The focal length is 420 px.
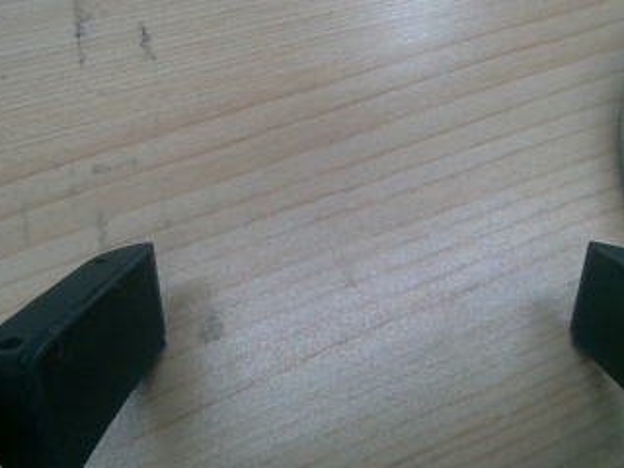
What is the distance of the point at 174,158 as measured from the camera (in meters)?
0.122

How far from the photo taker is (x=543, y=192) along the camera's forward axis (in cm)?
11.5

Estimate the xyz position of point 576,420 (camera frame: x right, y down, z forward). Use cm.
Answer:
(5.8, 4.1, 9.0)

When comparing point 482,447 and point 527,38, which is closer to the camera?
point 482,447

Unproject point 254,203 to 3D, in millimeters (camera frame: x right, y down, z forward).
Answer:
(-15, -8, 115)

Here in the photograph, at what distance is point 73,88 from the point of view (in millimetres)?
134

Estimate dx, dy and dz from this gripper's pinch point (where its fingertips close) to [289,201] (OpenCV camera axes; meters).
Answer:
(-0.018, -0.016, 0.002)

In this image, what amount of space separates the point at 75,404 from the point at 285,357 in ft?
0.154

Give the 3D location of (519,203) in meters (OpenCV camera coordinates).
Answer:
(0.057, -0.008, 0.114)

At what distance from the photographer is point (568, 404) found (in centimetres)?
9.2

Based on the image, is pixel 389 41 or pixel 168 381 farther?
pixel 389 41

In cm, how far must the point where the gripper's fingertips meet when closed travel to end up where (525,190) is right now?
5.1

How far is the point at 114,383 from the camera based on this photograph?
0.070m

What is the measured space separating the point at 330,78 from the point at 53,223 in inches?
3.55

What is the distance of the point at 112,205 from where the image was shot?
0.381 feet

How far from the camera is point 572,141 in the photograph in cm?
12.2

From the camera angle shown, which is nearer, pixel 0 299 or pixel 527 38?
pixel 0 299

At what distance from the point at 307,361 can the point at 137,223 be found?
0.058m

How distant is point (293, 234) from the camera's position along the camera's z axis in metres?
0.111

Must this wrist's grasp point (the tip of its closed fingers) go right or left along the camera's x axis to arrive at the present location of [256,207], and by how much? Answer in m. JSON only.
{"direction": "left", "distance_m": 0.027}

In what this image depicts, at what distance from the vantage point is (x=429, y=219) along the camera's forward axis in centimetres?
11.2

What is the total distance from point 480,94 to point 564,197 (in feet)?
0.134

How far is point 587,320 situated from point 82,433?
9.1cm

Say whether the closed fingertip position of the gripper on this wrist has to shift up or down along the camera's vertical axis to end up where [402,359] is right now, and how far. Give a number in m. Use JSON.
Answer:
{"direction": "down", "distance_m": 0.022}
